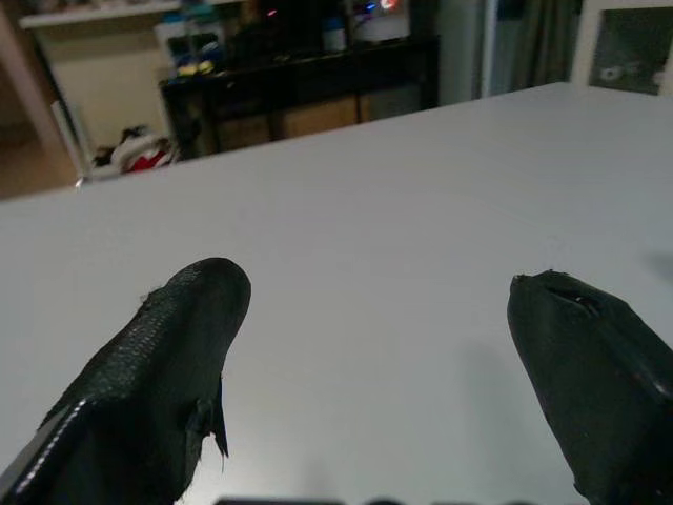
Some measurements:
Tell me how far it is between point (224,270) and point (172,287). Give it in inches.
About 0.5 in, straight-line.
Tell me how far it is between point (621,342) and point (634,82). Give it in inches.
About 47.8 in, straight-line.
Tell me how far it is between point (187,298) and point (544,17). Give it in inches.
About 58.5 in, straight-line.
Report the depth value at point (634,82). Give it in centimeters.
Point (634,82) sits about 100.4 cm away.
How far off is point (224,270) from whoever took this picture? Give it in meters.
The camera is 0.093 m from point (224,270).
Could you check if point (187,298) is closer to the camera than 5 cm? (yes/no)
No
